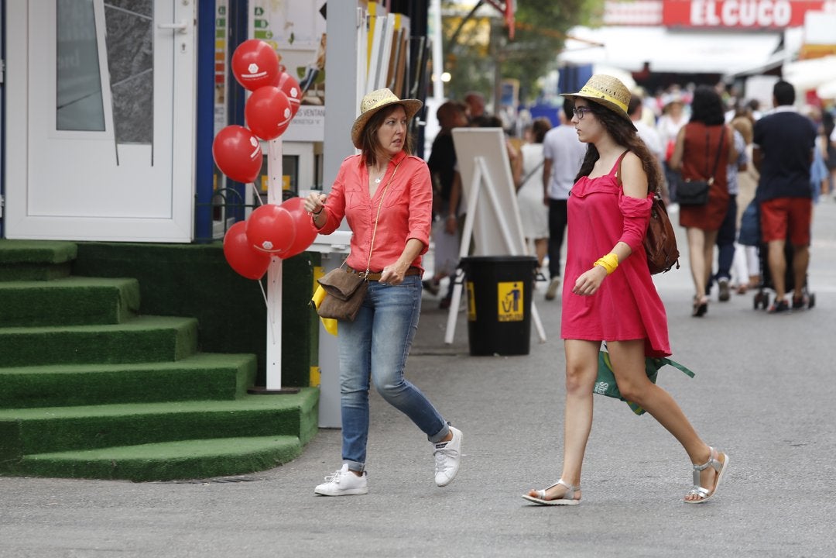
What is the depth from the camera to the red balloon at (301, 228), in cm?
1453.1
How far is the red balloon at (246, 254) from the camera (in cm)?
1482.8
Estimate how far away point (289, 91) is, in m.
15.234
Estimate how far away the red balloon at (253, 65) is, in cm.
1471.1
